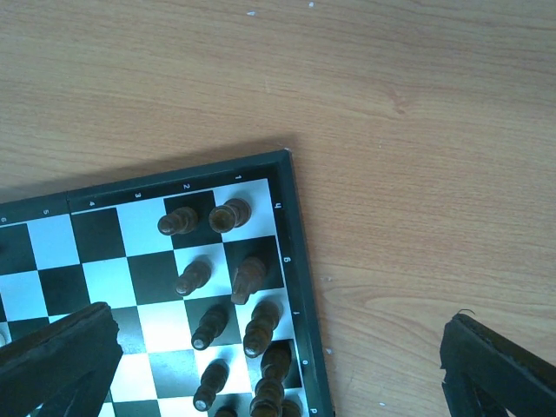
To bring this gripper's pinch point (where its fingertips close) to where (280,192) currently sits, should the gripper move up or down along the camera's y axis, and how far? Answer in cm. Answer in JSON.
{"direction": "up", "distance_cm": 4.3}

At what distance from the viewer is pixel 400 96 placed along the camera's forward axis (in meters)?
0.194

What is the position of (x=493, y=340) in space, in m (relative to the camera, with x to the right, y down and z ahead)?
(0.046, 0.028, 0.071)

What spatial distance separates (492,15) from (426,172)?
0.091 metres

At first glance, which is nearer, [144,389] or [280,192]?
[280,192]

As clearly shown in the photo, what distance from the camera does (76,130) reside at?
221mm

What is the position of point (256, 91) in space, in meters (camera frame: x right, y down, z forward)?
(-0.013, -0.070, 0.204)

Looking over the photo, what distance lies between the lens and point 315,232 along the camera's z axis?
20.8 cm

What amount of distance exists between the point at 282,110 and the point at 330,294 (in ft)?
0.379

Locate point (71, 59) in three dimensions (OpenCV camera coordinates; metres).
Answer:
(-0.133, -0.096, 0.217)

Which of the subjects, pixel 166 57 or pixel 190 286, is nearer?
pixel 190 286

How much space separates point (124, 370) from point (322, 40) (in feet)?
0.781

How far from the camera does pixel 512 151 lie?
0.189 meters

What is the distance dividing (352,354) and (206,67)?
200 millimetres

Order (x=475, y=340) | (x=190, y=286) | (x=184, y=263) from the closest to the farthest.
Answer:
(x=475, y=340) < (x=190, y=286) < (x=184, y=263)

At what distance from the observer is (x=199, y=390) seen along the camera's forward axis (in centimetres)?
18.8

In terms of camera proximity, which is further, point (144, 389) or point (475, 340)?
point (144, 389)

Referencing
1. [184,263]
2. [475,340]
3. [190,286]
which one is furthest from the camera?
[184,263]

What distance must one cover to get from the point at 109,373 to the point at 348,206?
0.491ft

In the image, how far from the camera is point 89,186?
8.82 inches

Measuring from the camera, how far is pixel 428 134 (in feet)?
0.636

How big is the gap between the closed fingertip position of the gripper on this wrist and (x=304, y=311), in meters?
0.107

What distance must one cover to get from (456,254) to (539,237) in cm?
4.5

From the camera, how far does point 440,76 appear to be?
190mm

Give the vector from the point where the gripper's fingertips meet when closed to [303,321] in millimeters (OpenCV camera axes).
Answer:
(14, 33, 103)

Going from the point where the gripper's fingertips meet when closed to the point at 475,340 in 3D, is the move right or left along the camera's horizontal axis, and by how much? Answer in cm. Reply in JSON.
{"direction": "right", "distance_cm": 4.2}

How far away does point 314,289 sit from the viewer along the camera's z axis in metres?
0.205
